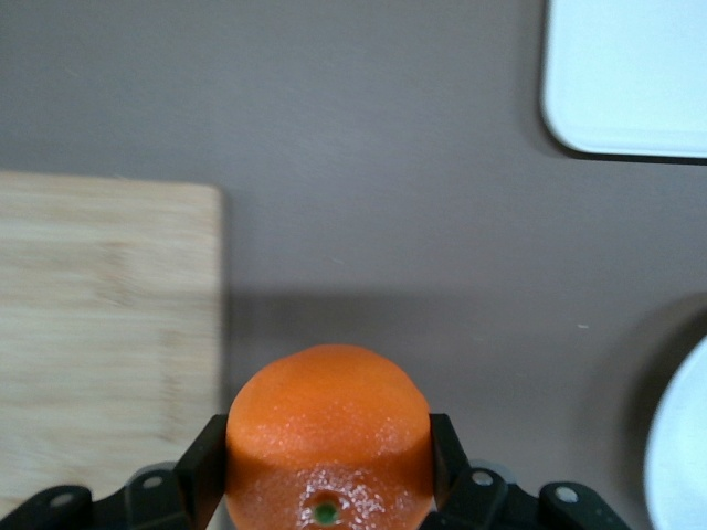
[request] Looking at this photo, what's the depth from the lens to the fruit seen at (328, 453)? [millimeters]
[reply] 126 millimetres from the camera.
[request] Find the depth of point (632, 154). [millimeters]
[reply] Approximately 280 millimetres.
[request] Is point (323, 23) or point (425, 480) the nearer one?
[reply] Point (425, 480).
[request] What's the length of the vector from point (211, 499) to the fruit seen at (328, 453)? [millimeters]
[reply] 41 millimetres
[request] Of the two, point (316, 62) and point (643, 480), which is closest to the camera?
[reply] Pretty sure it's point (316, 62).
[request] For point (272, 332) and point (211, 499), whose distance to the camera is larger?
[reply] Farther: point (272, 332)
